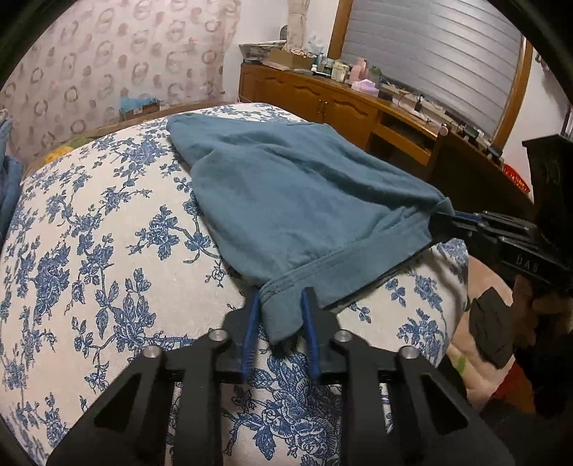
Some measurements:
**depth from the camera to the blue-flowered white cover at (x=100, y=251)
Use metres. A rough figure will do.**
0.13 metres

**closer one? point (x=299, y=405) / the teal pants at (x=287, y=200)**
Point (x=299, y=405)

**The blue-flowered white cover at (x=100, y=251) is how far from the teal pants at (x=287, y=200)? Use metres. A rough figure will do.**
0.15 metres

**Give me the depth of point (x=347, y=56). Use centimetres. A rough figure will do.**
127 centimetres

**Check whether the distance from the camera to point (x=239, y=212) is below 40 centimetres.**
Yep

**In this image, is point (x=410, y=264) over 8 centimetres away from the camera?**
Yep

